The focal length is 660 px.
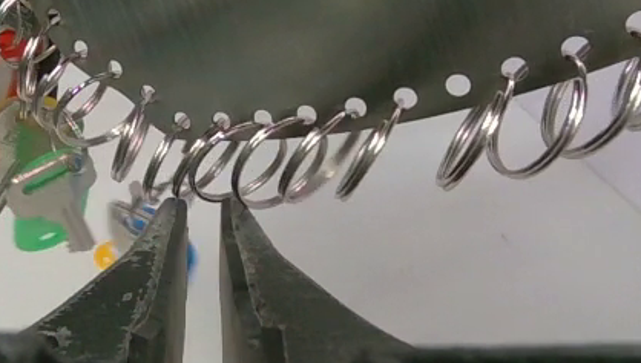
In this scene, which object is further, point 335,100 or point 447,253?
point 447,253

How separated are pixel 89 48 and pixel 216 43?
0.095ft

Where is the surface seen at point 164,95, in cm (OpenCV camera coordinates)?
(-3.3, -1.8, 13.7)

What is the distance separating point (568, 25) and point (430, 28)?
0.022 m

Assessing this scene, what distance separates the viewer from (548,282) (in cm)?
53.6

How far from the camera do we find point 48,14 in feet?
0.432

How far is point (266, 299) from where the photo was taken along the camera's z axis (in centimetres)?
9.1

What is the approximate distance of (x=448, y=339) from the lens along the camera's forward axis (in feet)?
1.497

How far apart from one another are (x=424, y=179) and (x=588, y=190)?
17.5 cm

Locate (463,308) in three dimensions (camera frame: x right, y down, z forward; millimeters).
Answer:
(95, 86, 481)

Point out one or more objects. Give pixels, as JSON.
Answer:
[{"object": "small wire rings", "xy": [223, 155]}]

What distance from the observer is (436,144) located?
613 mm

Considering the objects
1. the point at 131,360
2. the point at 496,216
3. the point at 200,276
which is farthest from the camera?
the point at 496,216

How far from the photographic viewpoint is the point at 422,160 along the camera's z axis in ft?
1.931

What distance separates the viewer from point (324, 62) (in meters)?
0.127

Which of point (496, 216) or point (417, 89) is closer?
point (417, 89)

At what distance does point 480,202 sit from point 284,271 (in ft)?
1.611

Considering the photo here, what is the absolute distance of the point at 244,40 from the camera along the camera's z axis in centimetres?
12.8
